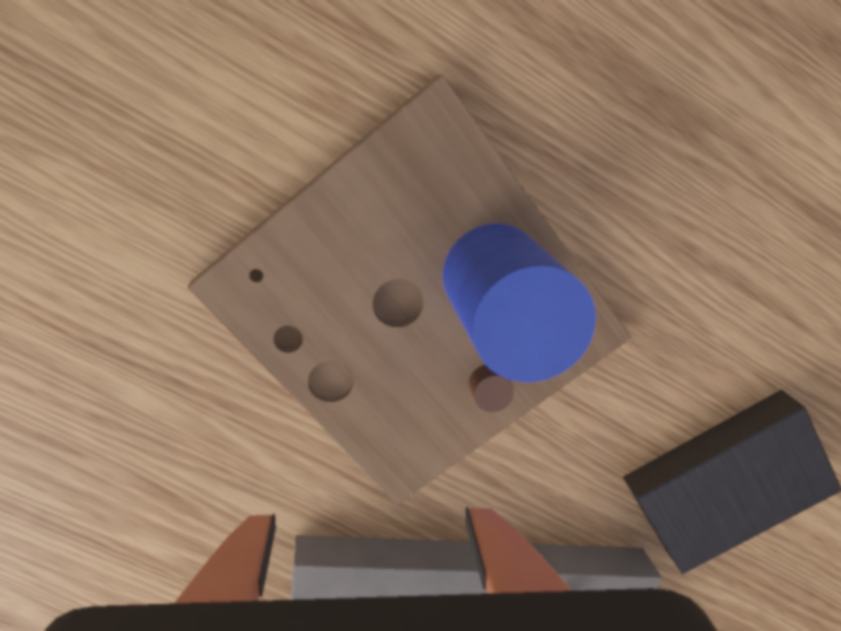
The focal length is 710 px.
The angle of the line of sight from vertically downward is 22°.
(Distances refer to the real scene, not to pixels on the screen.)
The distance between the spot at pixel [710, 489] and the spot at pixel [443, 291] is 0.16 m.
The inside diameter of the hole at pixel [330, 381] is 0.02 m.
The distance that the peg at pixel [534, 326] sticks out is 0.06 m.
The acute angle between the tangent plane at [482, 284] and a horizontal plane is 90°.
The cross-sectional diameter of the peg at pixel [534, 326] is 0.04 m.
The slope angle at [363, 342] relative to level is 0°.
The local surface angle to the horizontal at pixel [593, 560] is 90°.
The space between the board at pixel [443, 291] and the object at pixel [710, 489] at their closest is 0.06 m.
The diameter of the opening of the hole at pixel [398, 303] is 0.02 m.
